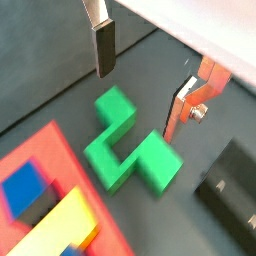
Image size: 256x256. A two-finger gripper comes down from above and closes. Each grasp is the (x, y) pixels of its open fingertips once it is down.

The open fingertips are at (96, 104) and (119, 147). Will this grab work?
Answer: Yes

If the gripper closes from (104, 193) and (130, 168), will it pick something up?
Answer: No

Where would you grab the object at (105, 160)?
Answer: [[91, 181], [116, 156]]

